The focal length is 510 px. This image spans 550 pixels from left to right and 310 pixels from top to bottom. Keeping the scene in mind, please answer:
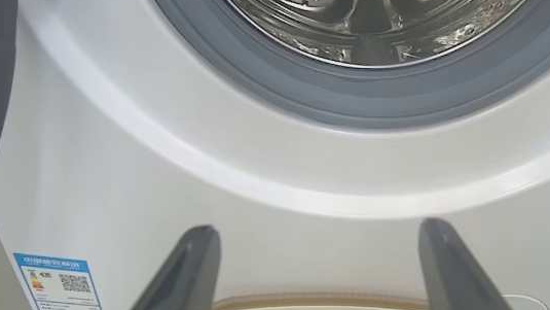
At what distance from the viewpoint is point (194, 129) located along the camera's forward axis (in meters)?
0.384

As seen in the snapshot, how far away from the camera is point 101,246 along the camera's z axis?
17.72 inches

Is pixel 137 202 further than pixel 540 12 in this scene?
Yes

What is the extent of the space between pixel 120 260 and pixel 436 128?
28.9cm

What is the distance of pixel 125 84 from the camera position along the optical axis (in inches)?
14.24

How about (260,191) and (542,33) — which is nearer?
(542,33)

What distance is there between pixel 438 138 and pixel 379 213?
0.258ft

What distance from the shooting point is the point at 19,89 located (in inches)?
13.92

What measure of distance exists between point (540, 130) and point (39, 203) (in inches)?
15.40

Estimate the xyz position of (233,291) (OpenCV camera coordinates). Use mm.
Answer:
(-36, 125, 474)

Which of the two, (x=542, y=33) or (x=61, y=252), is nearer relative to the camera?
(x=542, y=33)

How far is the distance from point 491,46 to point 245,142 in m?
0.192

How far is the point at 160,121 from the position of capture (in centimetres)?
37.9

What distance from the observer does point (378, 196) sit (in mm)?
415

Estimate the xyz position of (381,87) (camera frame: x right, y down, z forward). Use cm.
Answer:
(7.9, -5.0, 37.1)

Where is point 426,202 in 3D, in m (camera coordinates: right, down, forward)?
(0.124, 0.039, 0.409)

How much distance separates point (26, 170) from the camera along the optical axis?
401 millimetres

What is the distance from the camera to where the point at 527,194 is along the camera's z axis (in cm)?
38.6

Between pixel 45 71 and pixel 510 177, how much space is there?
342mm

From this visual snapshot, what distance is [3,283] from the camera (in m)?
0.597

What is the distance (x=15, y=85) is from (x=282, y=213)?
208 mm
